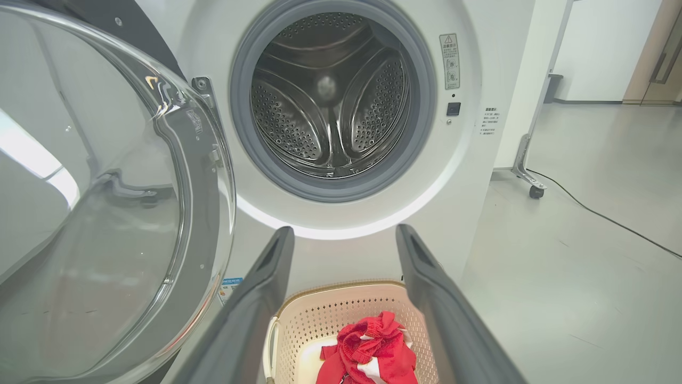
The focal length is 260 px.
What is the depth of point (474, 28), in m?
0.35
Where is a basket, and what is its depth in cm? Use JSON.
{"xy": [321, 310], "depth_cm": 50.4}
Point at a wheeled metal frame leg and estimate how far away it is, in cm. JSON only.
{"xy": [538, 187], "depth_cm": 102.1}
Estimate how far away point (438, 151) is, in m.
0.46
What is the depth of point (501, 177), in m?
1.20
